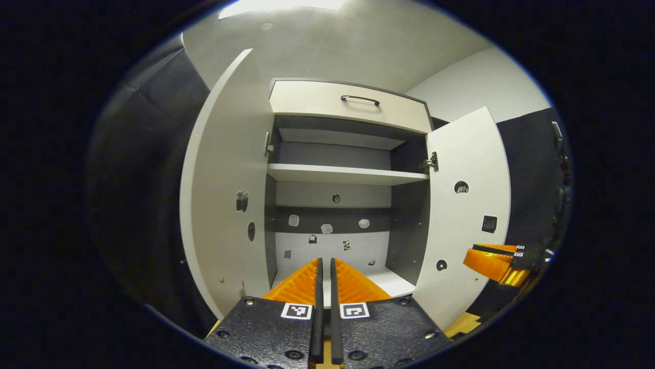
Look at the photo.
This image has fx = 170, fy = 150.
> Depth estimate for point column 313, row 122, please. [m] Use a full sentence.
The z-distance from the camera to point column 313, row 122 is 0.419 m.
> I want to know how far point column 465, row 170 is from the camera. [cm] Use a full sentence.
From the lens, point column 465, row 170 is about 26.8 cm away.
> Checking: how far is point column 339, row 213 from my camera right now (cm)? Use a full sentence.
Looking through the camera, point column 339, row 213 is about 61.0 cm away.
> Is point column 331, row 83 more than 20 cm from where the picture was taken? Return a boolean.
true
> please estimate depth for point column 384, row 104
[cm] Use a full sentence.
Relative to the camera, point column 384, row 104 sits at a depth of 40.8 cm.
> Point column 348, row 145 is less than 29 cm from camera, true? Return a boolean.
false
